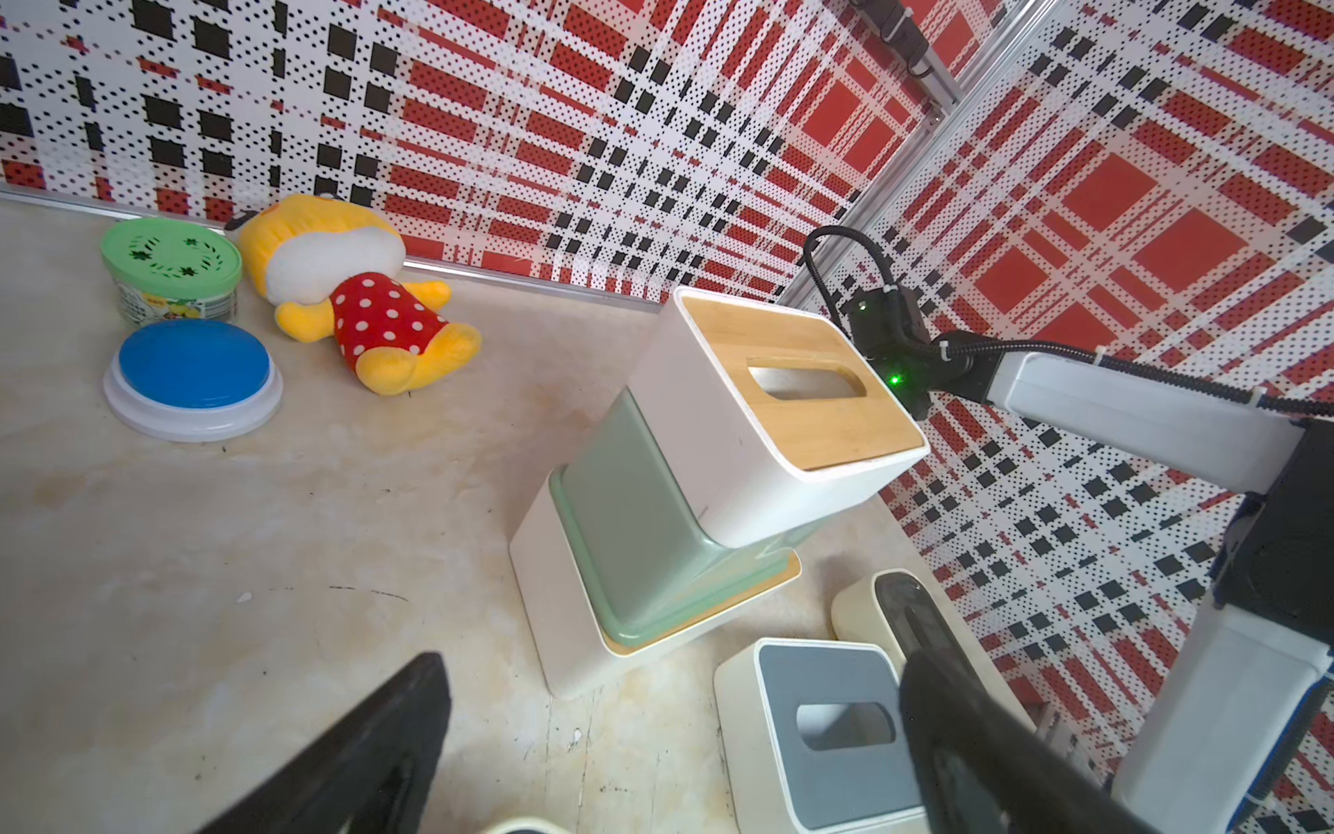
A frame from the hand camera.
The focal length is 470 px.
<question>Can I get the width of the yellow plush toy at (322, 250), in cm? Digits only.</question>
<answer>11.6</answer>
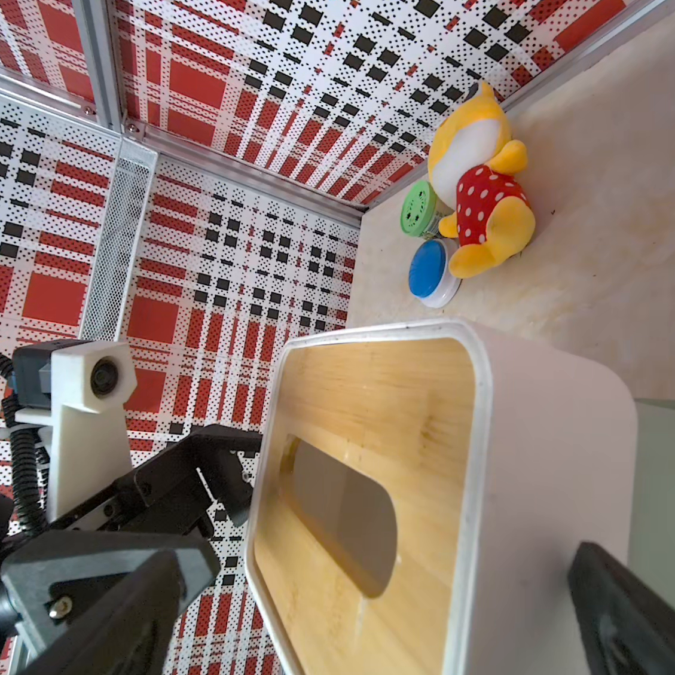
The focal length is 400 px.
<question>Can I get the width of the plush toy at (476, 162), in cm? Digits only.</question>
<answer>10.1</answer>
